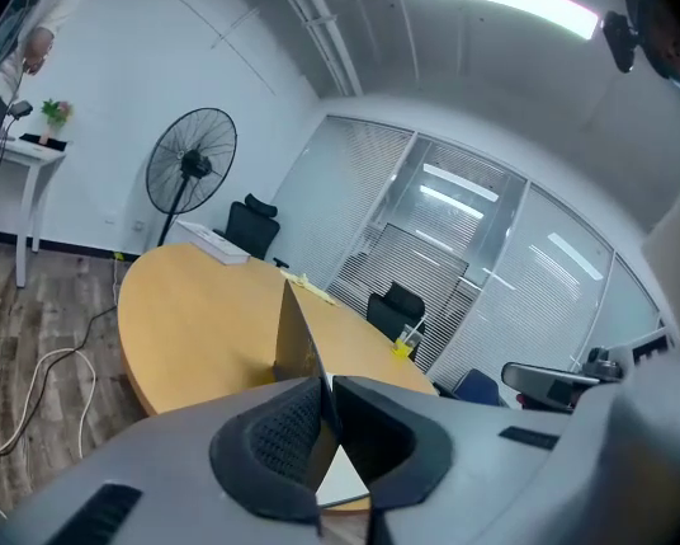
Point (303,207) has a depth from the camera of 1.83 m.
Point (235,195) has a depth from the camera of 1.70 m.
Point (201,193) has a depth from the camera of 1.09 m.
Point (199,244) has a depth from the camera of 0.54 m.
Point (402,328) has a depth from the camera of 1.23 m.
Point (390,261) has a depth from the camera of 1.55 m.
